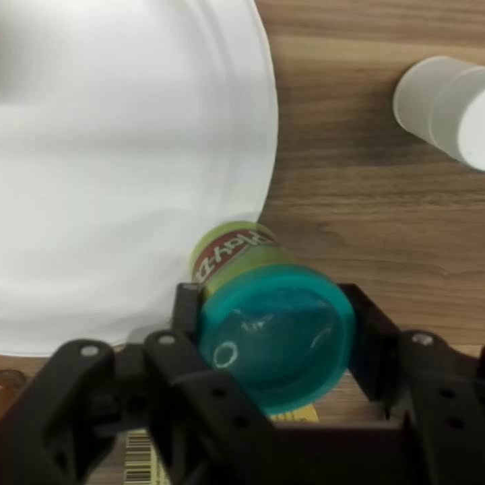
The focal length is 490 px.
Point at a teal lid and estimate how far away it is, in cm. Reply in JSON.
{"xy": [276, 337], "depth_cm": 15.2}
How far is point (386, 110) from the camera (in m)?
0.22
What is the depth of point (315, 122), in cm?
22.1
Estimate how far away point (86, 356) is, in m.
0.11
